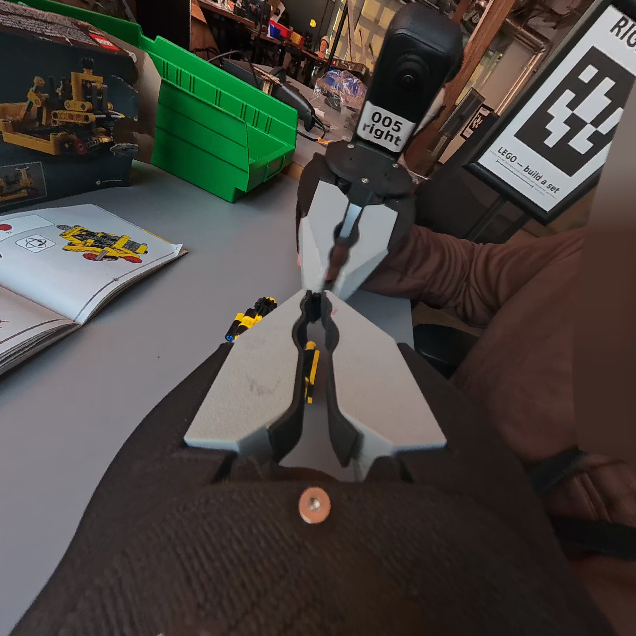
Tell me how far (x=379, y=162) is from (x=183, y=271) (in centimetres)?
19.7

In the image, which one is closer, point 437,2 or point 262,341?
point 262,341

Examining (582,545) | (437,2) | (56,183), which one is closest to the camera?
(582,545)

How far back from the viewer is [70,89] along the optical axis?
20.7 cm

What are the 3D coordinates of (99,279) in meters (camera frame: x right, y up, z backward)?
(-0.158, 0.028, -0.195)

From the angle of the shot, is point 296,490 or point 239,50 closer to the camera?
point 296,490

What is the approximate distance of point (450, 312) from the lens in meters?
0.418

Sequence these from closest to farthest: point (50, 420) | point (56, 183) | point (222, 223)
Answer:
point (50, 420) → point (56, 183) → point (222, 223)

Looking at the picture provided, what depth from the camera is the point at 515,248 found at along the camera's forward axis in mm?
336

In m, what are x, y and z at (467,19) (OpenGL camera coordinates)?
(2.491, 4.966, -4.458)

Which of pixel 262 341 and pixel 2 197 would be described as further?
pixel 2 197

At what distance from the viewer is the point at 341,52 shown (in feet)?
13.983

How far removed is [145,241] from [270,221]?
0.167 metres

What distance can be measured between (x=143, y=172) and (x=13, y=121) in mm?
152

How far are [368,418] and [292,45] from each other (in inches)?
207.02

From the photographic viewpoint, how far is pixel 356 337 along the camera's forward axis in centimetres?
9.8

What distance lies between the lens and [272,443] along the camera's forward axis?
6.9cm

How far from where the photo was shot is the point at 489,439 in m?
0.065

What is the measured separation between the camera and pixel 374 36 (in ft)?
16.030

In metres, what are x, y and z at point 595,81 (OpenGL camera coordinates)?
(0.504, 0.430, -0.487)

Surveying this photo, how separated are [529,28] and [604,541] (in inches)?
301.26

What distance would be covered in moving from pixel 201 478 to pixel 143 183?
1.225ft

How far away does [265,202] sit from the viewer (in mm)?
407
